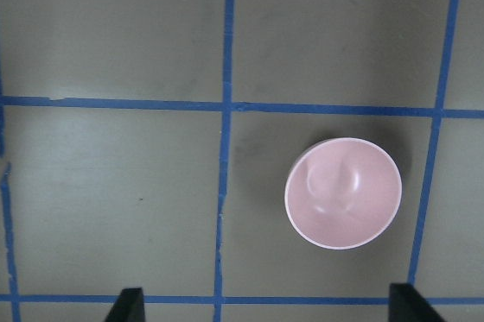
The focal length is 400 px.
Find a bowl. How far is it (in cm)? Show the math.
Pixel: (342, 192)
Edges: (285, 193), (401, 193)
Size in the image = 401 - 285 = 116 px
True size ≈ 12.2 cm
Distance = focal length · true size / size in the image = 400 · 12.2 / 116 = 42.1 cm
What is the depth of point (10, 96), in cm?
42.4
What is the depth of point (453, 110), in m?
0.447
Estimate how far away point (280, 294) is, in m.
0.492
